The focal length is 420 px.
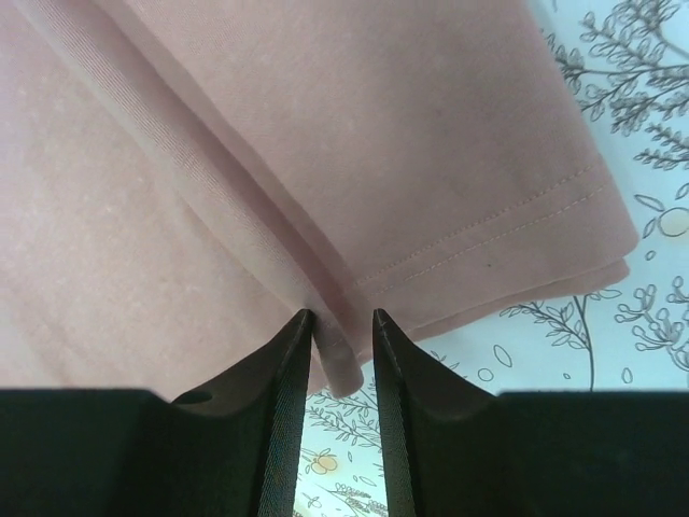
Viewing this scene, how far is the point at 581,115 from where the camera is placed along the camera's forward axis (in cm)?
11.7

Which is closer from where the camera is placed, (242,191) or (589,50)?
(589,50)

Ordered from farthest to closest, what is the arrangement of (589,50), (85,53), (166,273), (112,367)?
(112,367), (166,273), (85,53), (589,50)

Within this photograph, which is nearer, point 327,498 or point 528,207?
point 528,207

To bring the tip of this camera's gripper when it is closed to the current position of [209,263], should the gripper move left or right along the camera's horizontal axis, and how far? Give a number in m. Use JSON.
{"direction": "left", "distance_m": 0.052}

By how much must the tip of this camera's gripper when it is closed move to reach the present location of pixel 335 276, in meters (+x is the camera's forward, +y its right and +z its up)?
(0.007, -0.002, 0.014)

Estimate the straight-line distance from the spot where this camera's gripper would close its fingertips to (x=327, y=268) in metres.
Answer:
0.019

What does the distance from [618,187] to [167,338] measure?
7.25 inches

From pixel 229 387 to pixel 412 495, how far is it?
0.124 feet

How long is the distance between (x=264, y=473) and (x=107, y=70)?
0.132 meters

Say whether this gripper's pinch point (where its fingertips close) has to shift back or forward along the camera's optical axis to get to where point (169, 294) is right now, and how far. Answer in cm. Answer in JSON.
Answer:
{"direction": "forward", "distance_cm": 3.0}

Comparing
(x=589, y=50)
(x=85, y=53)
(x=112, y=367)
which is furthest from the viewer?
(x=112, y=367)

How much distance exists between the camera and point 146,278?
17.8 cm

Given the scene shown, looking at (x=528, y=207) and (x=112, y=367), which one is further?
(x=112, y=367)

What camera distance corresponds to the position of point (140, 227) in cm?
16.7

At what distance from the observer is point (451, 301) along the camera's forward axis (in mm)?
149

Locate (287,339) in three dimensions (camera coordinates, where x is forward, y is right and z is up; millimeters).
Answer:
(110, -15, -20)

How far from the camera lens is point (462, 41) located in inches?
4.43

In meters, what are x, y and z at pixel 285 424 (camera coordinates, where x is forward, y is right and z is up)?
(0.086, -0.012, -0.033)

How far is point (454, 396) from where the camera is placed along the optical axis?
0.243ft

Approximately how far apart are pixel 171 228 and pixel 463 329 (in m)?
0.117

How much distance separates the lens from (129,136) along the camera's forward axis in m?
0.149

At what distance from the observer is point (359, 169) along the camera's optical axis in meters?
0.136

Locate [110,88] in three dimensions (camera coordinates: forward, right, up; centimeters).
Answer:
(13.5, -7.6, 5.6)

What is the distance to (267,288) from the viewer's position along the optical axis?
6.37 inches

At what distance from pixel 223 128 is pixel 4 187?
0.106 metres

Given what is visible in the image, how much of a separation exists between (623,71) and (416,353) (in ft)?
0.302
